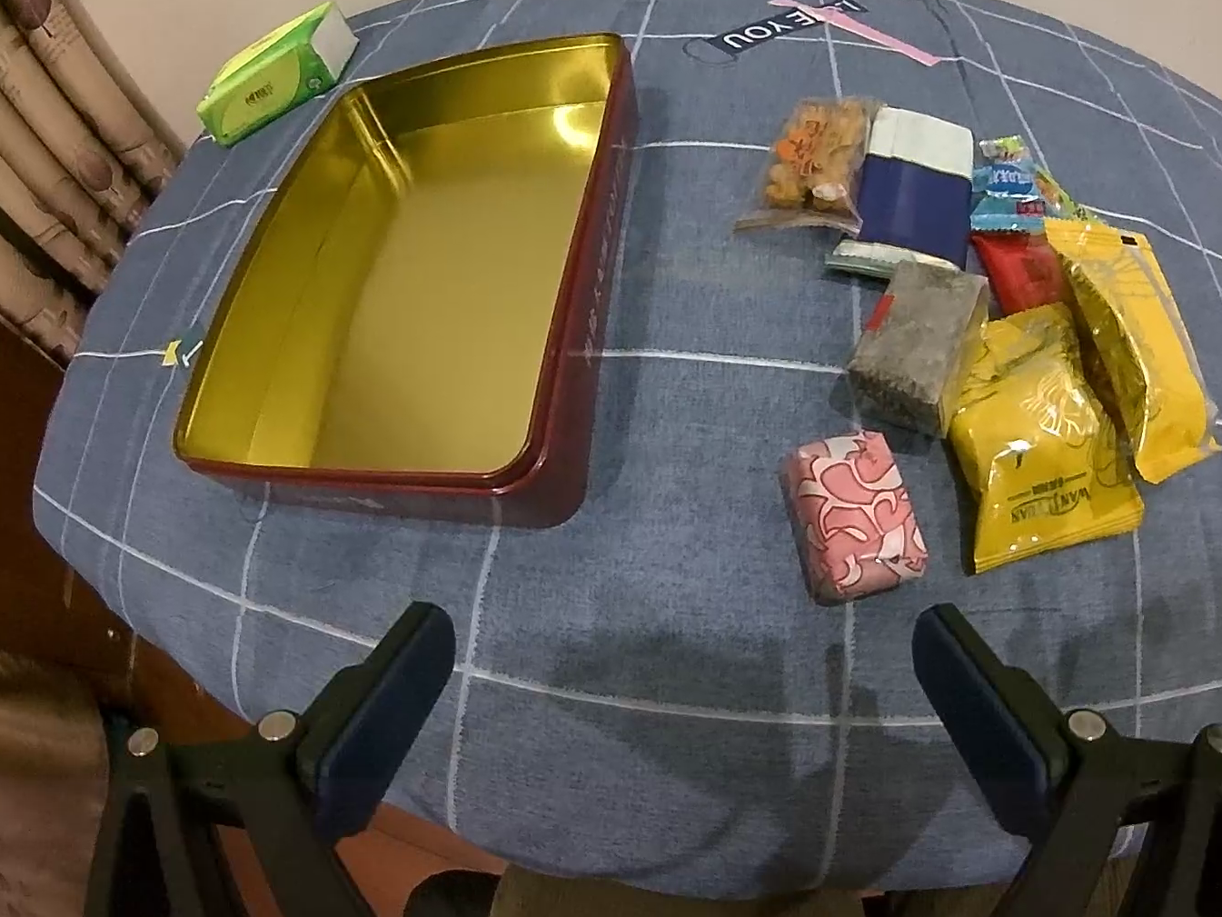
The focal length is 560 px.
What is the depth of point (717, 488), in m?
0.19
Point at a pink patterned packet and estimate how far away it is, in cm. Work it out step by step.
Position in the image: (851, 511)
Edge pixels: (826, 439), (874, 592)
Size in the image = √((874 - 826)² + (592 - 439)²) = 160 px
Physical size ≈ 4.9 cm
Depth = focal length · physical size / size in the image = 560 · 4.9 / 160 = 17.1 cm
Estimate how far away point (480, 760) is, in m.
0.16
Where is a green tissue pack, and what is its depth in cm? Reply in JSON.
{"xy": [301, 60], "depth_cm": 29.2}
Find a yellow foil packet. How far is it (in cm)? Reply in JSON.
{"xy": [1033, 437], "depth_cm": 16.5}
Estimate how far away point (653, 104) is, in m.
0.27
